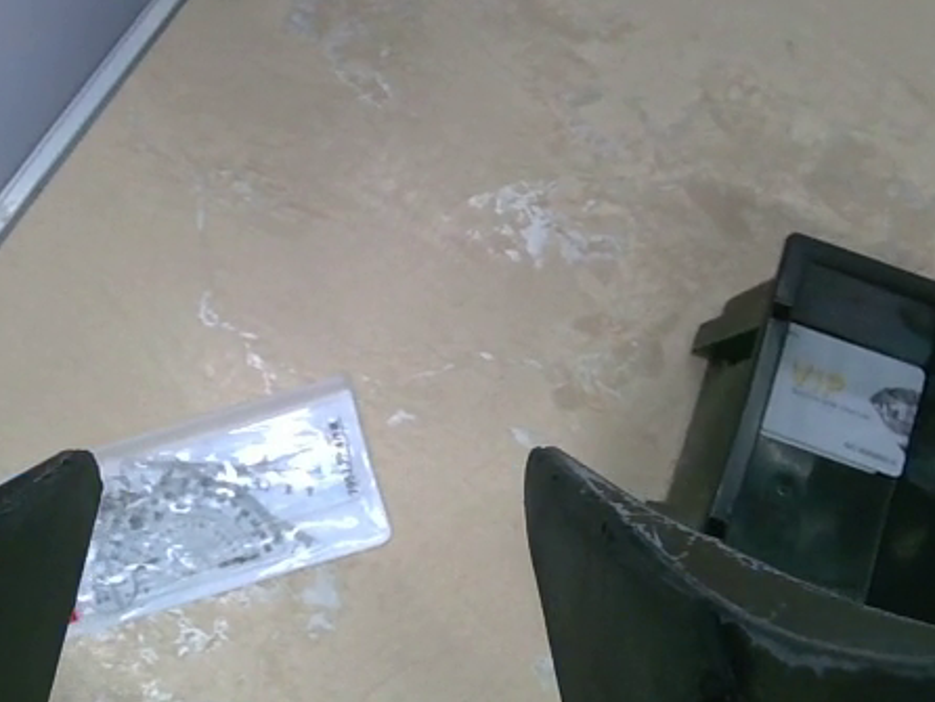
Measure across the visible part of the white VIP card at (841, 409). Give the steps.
Actual size ≈ 5.5 cm
Endpoints: (826, 455), (862, 348)
Size in pixels = √((862 - 826)² + (455 - 348)²) = 113 px
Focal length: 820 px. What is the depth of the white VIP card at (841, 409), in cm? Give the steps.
Distance = focal length × actual size / size in pixels = 820 × 5.5 / 113 = 39.9 cm
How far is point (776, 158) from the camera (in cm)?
41.4
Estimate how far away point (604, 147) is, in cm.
41.7
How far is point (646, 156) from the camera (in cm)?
41.6
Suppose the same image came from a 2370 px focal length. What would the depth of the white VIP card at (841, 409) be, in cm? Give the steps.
Distance = focal length × actual size / size in pixels = 2370 × 5.5 / 113 = 115.4 cm
